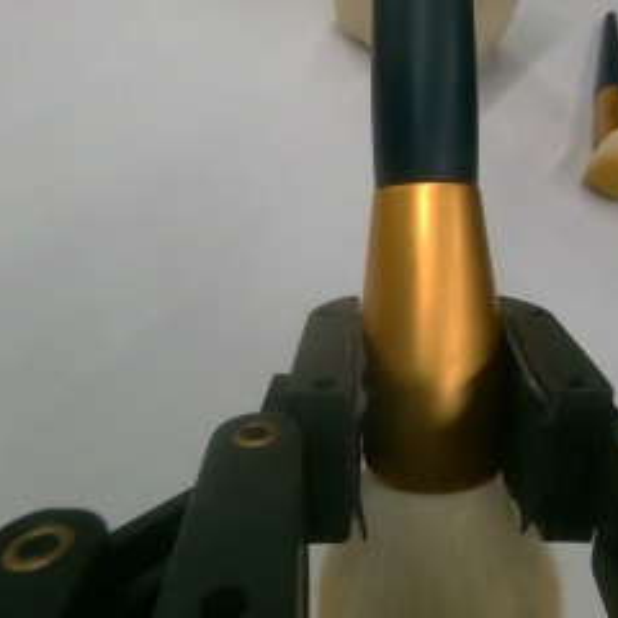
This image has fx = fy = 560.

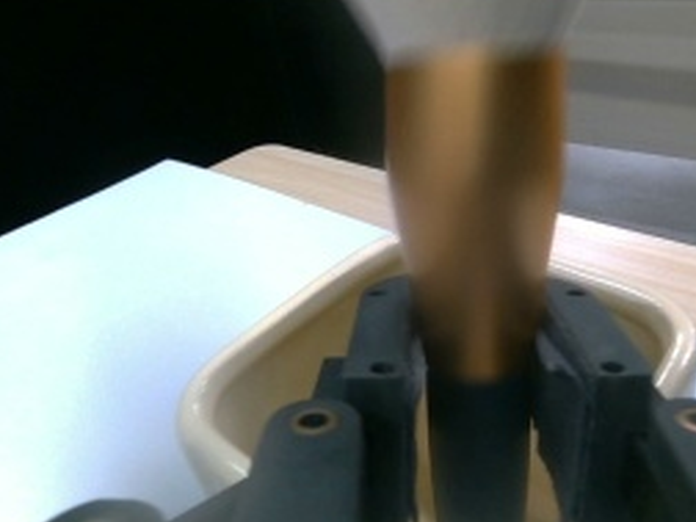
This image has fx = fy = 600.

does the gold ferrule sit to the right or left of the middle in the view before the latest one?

right

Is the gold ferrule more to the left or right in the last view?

right

